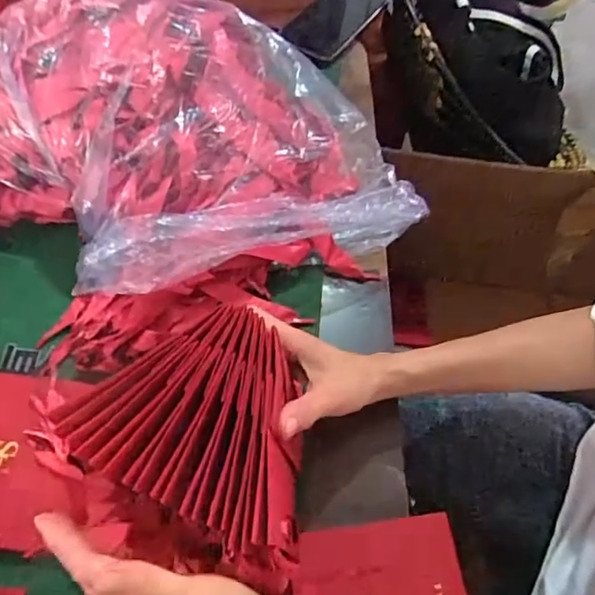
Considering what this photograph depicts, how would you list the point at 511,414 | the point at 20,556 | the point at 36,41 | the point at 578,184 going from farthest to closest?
the point at 578,184, the point at 511,414, the point at 36,41, the point at 20,556

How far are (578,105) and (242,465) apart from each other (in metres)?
1.321

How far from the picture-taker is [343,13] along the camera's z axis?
746 mm

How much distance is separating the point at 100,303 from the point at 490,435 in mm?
392

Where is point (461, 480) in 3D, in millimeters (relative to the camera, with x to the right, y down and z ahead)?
(158, 177, 536)

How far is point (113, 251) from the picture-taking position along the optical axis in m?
0.459

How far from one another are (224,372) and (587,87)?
1.340m

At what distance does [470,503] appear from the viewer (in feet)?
1.745

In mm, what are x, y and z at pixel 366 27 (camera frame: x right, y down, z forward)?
(90, -348, 733)

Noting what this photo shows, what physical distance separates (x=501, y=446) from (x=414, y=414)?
0.305 ft

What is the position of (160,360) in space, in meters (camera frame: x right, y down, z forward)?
(-0.092, 0.043, 0.375)

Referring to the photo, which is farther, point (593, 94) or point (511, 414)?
point (593, 94)

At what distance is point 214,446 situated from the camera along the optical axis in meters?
0.351

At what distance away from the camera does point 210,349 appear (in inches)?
14.82

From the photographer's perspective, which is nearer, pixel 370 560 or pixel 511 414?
pixel 370 560

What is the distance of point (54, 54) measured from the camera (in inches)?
18.96

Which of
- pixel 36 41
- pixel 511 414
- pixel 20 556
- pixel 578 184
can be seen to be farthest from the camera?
pixel 578 184

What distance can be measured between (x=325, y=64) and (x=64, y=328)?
1.405ft

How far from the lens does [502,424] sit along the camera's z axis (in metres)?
0.551

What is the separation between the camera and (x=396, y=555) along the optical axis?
0.439 meters

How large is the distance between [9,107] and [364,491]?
0.452 meters

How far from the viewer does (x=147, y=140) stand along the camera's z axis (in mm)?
475
